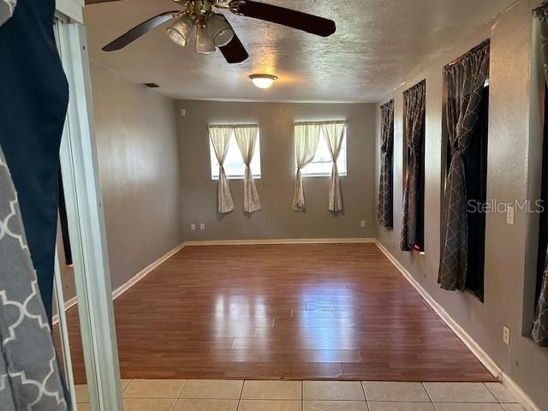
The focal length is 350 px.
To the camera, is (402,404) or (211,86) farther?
(211,86)

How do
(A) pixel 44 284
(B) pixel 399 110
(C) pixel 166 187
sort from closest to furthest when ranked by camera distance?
(A) pixel 44 284
(B) pixel 399 110
(C) pixel 166 187

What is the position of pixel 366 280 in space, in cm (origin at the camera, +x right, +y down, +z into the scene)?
(112, 91, 421)

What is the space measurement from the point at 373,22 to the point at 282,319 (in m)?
2.53

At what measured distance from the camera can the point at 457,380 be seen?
225 centimetres

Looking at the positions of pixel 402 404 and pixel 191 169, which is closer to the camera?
pixel 402 404

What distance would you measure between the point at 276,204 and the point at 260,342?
3.61 metres

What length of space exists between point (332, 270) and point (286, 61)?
268 cm

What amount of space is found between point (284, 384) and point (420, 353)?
1078 millimetres

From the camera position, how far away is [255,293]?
3.87 m

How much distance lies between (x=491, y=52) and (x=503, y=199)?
3.27 feet

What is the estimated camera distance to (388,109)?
197 inches

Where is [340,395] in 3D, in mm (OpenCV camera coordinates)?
(407, 1164, 2127)

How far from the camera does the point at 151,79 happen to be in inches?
168

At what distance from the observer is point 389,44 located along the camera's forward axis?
2.94 m

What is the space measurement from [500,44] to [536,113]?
23.7 inches

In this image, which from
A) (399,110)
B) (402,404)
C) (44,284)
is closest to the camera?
(44,284)

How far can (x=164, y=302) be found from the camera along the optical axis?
3689 mm

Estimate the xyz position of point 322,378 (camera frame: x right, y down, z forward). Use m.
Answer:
(0.32, 1.14, 2.30)

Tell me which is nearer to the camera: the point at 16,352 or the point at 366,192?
the point at 16,352

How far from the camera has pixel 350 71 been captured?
3.84m

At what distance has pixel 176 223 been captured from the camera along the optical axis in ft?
19.6

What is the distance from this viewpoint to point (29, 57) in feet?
1.79
